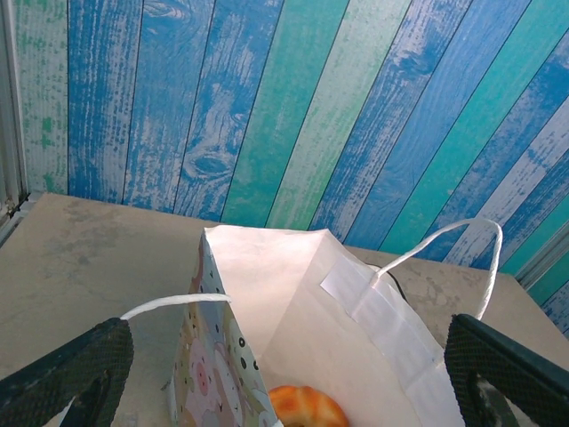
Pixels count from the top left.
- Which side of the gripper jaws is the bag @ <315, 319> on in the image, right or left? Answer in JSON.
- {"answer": "right"}
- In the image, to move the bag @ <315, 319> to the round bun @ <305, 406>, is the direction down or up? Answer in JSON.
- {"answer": "down"}
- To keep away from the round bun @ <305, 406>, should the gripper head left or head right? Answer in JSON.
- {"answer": "left"}
